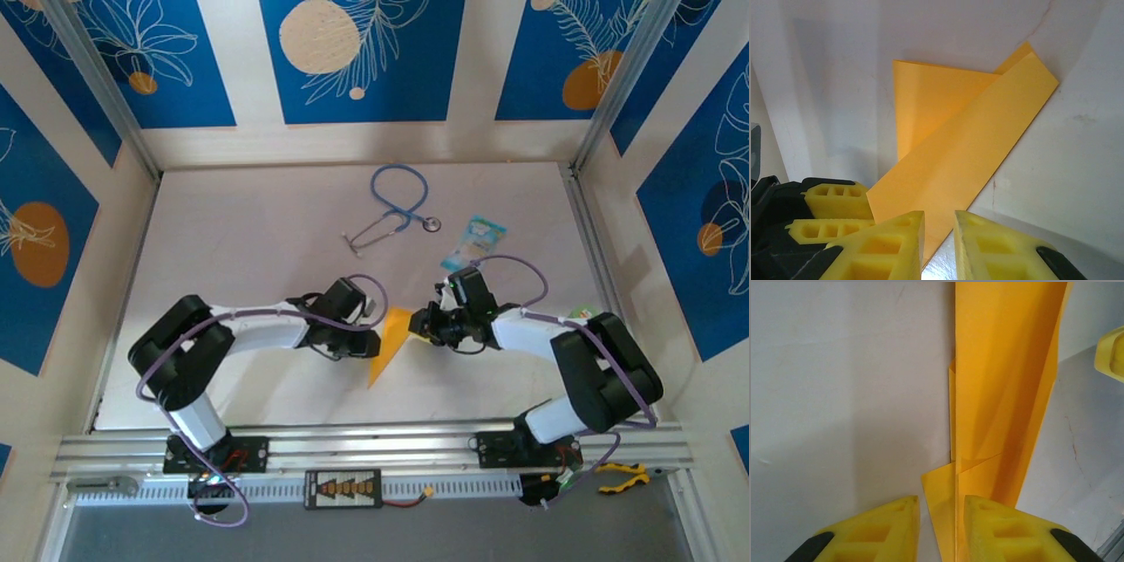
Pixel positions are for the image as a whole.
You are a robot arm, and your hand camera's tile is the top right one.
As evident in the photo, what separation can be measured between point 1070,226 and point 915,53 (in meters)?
0.10

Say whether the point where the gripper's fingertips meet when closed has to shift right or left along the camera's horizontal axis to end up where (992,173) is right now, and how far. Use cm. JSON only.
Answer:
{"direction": "right", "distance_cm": 2.3}

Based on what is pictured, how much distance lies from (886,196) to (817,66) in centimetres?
16.8

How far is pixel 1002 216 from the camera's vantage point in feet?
0.34

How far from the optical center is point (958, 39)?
0.10 metres

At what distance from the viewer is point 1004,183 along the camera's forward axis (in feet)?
0.32

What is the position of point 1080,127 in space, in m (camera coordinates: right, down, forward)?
(0.045, -0.004, 0.070)

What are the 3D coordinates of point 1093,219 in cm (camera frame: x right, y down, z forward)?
(5.2, 2.6, 7.5)

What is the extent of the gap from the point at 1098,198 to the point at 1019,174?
27 mm

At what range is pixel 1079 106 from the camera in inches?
2.72

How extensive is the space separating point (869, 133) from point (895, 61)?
0.231 feet

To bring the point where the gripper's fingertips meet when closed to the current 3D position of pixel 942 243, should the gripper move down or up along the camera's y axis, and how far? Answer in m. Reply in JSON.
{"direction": "down", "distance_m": 0.029}

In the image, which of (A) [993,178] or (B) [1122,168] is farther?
(A) [993,178]

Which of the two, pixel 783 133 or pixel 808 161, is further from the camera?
pixel 783 133

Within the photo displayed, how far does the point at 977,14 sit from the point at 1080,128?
0.06 m

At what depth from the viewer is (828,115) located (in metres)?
0.24

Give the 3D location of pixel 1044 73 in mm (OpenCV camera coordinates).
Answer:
(35, -21, 73)

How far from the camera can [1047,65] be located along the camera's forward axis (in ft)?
0.24

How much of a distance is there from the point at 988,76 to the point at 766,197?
172mm

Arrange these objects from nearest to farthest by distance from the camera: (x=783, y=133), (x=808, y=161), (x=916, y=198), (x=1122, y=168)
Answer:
(x=1122, y=168)
(x=916, y=198)
(x=808, y=161)
(x=783, y=133)

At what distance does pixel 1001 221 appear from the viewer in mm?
104

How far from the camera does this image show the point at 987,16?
8.3cm

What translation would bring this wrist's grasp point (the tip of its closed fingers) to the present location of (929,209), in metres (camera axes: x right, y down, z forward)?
(-0.005, 0.004, 0.030)

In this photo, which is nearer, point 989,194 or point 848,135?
point 989,194

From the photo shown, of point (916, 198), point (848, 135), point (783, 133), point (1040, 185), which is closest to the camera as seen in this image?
point (1040, 185)

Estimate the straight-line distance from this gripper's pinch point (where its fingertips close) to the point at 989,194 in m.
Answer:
0.03

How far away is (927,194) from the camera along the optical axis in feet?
0.39
